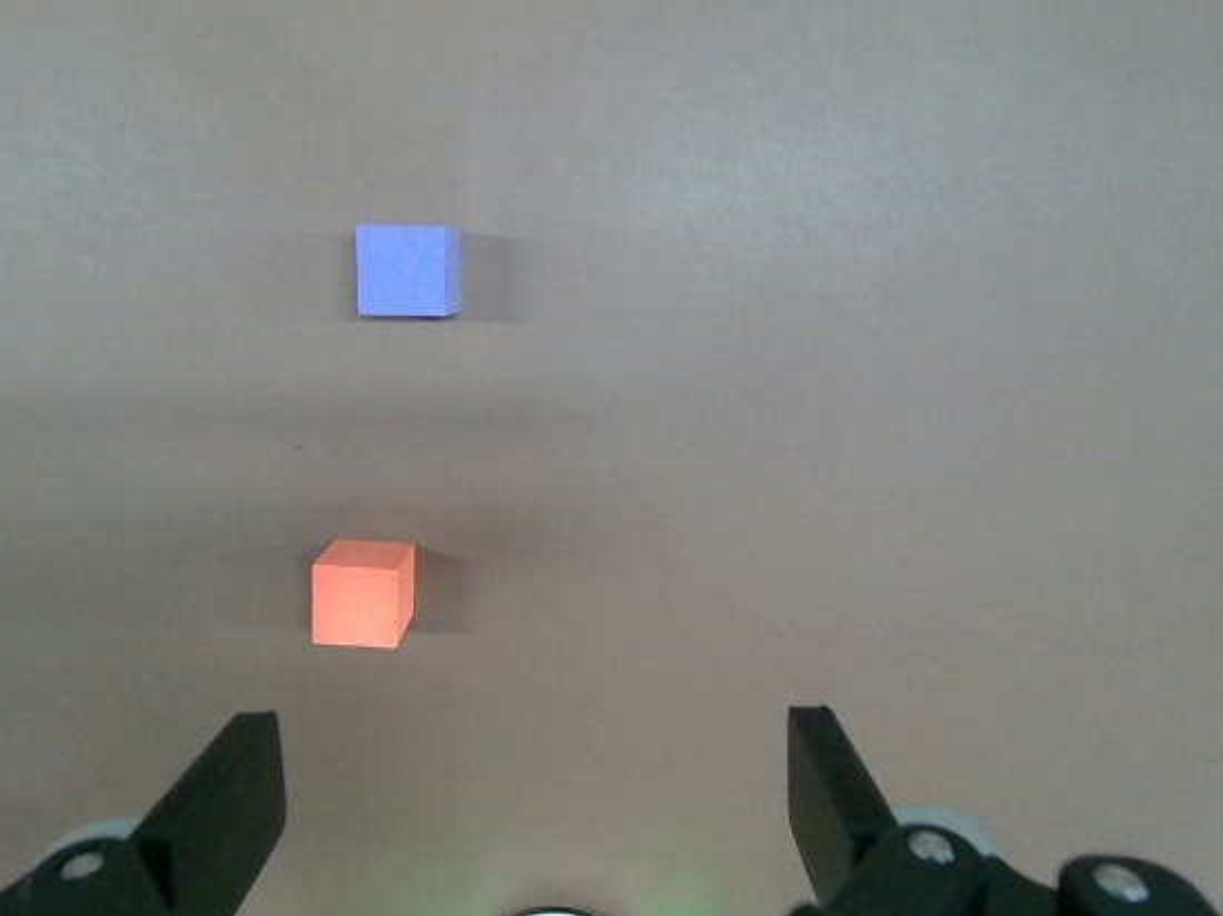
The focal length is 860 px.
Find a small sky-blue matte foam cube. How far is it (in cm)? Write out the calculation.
Pixel: (405, 263)
Endpoints: (356, 271), (459, 271)
Apparent size = 459 - 356 = 103 px
Real size ~ 6.9 cm
Distance = focal length * real size / apparent size = 860 * 6.9 / 103 = 57.6 cm
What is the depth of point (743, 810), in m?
0.704
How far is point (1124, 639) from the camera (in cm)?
67.1
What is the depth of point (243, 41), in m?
0.616
